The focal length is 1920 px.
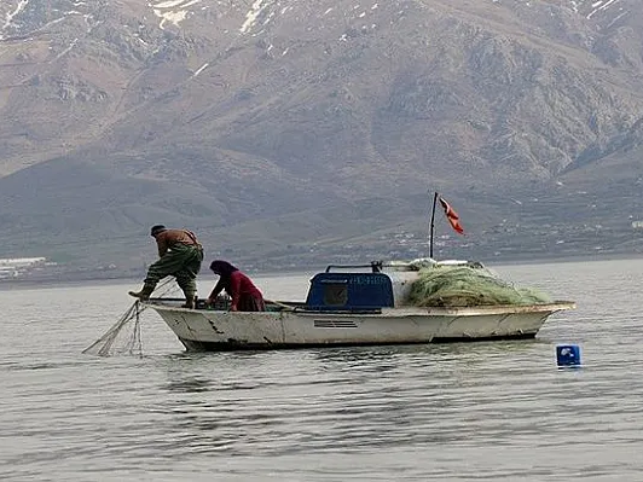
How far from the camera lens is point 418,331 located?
60.9m

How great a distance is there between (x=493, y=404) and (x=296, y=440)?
20.0ft

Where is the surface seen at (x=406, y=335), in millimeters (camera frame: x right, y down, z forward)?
(2707, 2995, 61051)

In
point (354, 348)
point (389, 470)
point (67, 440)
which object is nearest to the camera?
point (389, 470)

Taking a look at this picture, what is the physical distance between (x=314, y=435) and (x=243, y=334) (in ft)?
83.5

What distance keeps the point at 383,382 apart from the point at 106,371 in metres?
13.2

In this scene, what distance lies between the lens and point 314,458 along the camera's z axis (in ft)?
108

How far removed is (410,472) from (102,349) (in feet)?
122

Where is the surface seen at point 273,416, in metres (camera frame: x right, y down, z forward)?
(-1.00, 3.68, 40.38)

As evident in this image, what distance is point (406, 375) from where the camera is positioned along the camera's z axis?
49335 mm

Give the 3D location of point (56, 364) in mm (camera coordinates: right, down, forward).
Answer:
(-8807, 4093, 63852)

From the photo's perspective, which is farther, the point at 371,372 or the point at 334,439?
the point at 371,372

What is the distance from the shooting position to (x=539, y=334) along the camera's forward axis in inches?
2715

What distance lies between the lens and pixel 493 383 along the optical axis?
148 feet

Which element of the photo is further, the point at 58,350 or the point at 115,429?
the point at 58,350

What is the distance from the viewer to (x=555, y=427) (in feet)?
115

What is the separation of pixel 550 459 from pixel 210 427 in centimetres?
961

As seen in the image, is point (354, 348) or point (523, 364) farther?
point (354, 348)

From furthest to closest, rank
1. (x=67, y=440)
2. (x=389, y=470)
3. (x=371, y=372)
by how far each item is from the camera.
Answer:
1. (x=371, y=372)
2. (x=67, y=440)
3. (x=389, y=470)

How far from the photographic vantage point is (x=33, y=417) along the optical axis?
43.0m

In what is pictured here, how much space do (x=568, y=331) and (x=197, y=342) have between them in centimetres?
1476

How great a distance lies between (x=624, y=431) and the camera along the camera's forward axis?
34.0m

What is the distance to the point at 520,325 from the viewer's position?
62.6 metres
